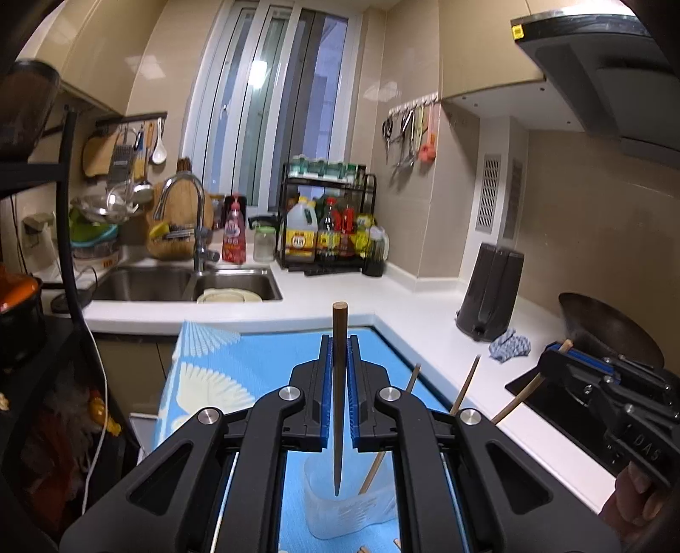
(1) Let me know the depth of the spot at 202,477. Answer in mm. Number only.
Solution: 42
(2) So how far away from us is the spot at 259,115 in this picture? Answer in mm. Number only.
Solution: 1021
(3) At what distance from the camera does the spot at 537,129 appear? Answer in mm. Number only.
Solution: 668
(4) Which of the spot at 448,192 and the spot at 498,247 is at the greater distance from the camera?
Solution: spot at 448,192
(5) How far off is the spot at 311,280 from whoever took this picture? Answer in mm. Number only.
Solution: 922
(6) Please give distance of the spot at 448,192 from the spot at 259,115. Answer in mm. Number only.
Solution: 913
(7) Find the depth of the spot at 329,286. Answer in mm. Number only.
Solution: 879
